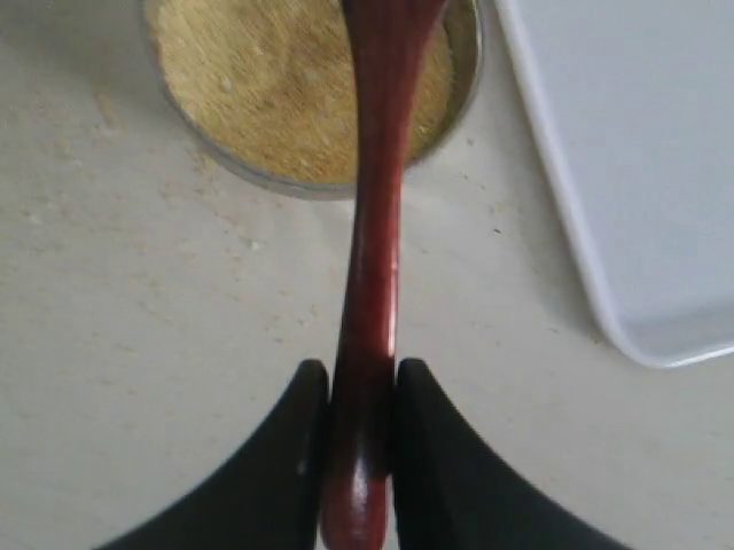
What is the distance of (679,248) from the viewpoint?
12.25 inches

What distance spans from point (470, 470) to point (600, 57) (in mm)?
311

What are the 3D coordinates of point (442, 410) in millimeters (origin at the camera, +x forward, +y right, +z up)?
(94, 13, -26)

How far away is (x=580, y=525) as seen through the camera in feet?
0.213

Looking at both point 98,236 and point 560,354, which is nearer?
point 98,236

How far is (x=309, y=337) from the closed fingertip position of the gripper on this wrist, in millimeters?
151

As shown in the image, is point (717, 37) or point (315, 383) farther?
point (717, 37)

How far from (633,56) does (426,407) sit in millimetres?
311

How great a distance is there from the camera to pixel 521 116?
1.022 ft

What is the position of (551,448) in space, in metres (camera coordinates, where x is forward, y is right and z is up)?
(0.277, 0.091, -0.096)

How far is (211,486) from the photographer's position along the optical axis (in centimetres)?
7.2

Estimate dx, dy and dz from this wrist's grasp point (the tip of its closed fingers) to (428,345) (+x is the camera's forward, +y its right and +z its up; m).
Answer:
(0.158, 0.032, -0.014)

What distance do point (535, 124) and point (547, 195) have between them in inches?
1.55

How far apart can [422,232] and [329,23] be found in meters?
0.109

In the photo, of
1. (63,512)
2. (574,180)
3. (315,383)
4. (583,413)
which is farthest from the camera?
(574,180)

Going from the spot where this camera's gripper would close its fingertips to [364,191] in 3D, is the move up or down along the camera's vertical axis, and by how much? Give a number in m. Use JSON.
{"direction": "up", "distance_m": 0.043}

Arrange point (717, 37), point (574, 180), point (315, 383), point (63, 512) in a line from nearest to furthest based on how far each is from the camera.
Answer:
point (315, 383) < point (63, 512) < point (574, 180) < point (717, 37)

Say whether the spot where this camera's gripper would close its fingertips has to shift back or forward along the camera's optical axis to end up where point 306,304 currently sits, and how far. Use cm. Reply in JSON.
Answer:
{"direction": "forward", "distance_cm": 15.1}

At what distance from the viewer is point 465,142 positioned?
0.303 meters

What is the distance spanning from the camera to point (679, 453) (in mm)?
287

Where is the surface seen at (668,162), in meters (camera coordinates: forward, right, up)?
(0.322, 0.171, 0.051)

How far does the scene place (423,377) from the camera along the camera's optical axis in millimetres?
107

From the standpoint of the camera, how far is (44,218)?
259 millimetres

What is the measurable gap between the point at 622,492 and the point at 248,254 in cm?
21.5

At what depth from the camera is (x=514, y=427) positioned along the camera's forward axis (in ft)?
0.907

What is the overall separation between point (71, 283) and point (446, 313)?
0.175 meters

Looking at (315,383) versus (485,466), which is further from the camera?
(315,383)
